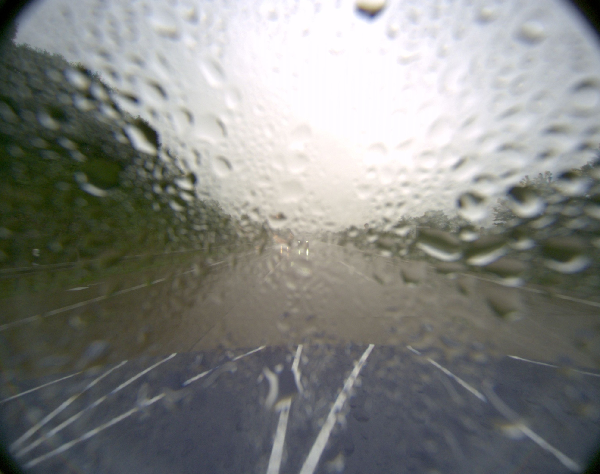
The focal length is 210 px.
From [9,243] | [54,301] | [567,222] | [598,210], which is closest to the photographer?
[54,301]

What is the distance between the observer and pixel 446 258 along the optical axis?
34.5ft

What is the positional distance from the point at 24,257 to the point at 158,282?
9.21 metres

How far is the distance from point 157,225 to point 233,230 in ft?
39.0

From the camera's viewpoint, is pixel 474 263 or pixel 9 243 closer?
pixel 474 263

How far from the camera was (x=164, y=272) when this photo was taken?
10766 mm

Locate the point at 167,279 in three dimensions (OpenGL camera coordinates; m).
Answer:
(-5.76, -1.71, -9.07)

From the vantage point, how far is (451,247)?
10507 millimetres

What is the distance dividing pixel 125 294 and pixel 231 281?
324cm

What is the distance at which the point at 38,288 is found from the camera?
7.53 metres

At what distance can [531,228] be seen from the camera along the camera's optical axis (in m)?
30.9

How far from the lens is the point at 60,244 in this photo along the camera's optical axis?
12.6 metres

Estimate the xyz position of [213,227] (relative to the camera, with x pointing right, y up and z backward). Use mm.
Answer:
(-13803, 1811, -33162)

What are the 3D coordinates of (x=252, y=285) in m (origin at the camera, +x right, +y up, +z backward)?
(-1.74, -1.64, -7.53)

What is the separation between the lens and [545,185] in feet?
87.3

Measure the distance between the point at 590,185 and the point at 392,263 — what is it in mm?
28171

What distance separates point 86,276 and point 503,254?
17.1m

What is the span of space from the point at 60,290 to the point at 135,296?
370 cm

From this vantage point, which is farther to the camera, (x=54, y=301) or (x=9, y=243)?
(x=9, y=243)

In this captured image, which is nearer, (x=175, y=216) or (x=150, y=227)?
(x=150, y=227)

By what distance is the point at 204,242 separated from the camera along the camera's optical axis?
29.9m

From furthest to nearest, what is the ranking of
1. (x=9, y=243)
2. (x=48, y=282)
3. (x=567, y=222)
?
(x=567, y=222), (x=9, y=243), (x=48, y=282)

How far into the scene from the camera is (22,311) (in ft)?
17.1
